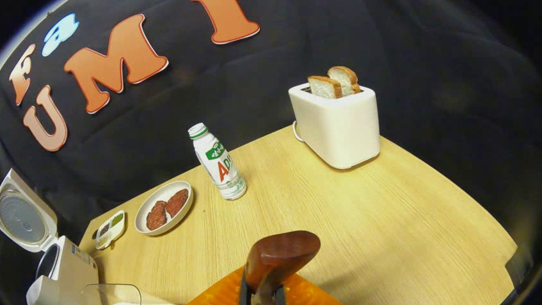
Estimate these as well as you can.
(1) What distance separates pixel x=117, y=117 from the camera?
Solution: Approximately 57.6 centimetres
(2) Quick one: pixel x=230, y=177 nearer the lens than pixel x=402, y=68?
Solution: Yes
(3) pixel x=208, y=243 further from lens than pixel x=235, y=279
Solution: Yes
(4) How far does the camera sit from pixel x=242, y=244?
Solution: Approximately 32.7 centimetres
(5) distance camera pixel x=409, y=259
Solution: Approximately 19.7 centimetres
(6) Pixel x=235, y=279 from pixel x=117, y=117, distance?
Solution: Approximately 74.8 centimetres
